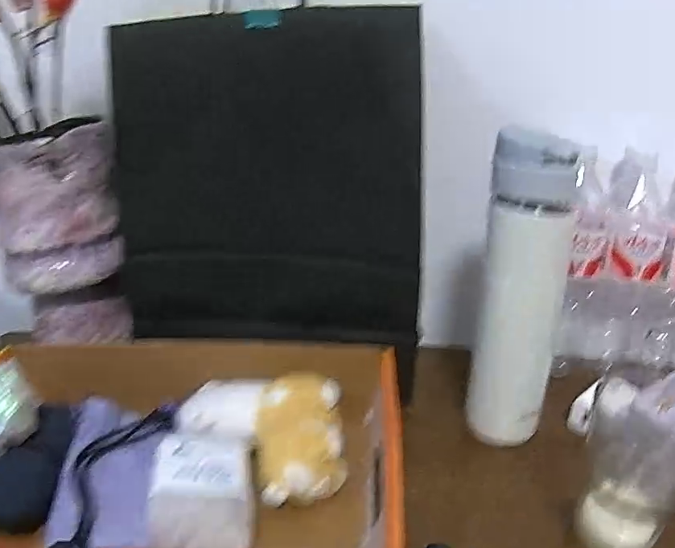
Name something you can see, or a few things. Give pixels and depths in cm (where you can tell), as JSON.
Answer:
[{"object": "white-and-yellow plush toy", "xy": [291, 433], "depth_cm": 37.5}, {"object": "glass jar", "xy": [637, 473]}, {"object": "white bottle", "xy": [520, 288], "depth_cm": 40.3}, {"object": "dark blue case", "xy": [10, 485], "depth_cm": 34.3}, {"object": "orange-rimmed cardboard box", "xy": [388, 465], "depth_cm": 31.8}, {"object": "black paper bag", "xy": [267, 176], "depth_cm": 45.6}]

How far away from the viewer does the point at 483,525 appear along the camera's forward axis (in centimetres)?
36.4

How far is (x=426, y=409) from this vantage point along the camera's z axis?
491mm

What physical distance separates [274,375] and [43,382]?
8.07 inches

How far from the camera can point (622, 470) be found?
0.313 metres

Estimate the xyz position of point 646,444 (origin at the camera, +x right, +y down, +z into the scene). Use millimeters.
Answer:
(178, 86, 298)

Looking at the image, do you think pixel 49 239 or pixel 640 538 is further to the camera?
pixel 49 239

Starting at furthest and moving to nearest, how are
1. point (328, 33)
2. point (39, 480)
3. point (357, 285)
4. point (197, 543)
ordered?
point (357, 285) → point (328, 33) → point (39, 480) → point (197, 543)

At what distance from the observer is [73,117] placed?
21.67 inches

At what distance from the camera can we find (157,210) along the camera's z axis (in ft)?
1.550

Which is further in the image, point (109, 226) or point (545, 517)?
point (109, 226)

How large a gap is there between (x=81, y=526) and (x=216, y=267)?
0.234 meters

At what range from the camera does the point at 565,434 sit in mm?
459

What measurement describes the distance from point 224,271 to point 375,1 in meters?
0.275

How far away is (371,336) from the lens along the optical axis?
48.3cm

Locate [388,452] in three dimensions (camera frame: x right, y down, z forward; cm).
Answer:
(3.0, 10.0, 32.9)

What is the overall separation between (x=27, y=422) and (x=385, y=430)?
24.8 centimetres

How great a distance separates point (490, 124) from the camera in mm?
523
